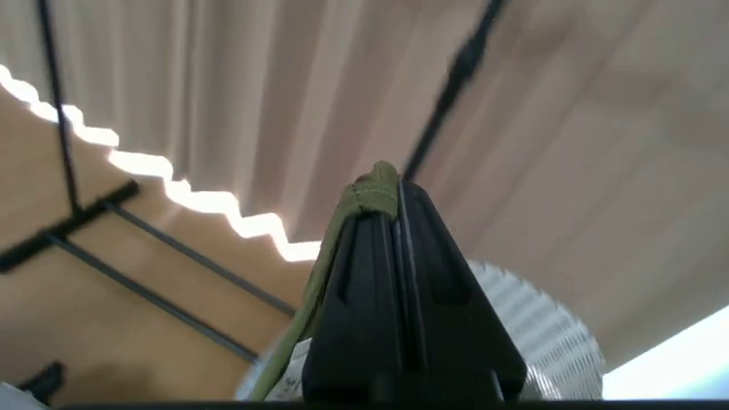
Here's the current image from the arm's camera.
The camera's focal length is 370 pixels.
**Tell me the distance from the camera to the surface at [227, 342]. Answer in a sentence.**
From the look of it, the surface at [227, 342] is 89.6 centimeters from the camera.

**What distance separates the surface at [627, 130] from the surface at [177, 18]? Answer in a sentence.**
The vector from the surface at [627, 130] to the surface at [177, 18] has a length of 98.6 centimeters.

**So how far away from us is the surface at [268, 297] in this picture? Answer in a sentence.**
The surface at [268, 297] sits 100.8 centimeters from the camera.

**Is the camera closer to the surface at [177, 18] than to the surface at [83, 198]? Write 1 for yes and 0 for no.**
1

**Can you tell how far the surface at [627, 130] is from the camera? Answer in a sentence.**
Seen from the camera, the surface at [627, 130] lies at a depth of 72.6 centimeters.

